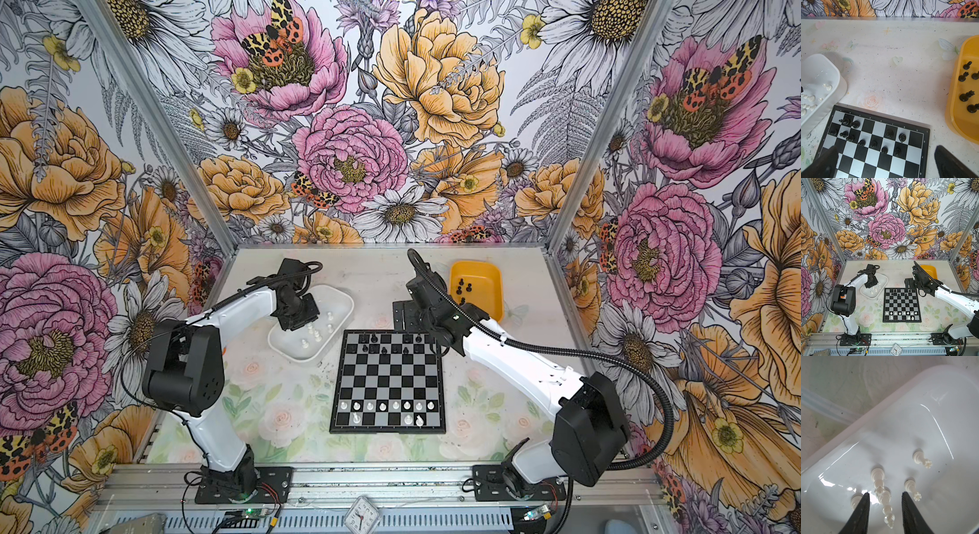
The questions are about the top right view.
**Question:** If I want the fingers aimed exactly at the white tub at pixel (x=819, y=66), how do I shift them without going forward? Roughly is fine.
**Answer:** 234 mm left and 11 mm up

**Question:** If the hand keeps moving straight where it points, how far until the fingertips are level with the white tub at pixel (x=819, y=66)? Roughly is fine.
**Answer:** Roughly 296 mm

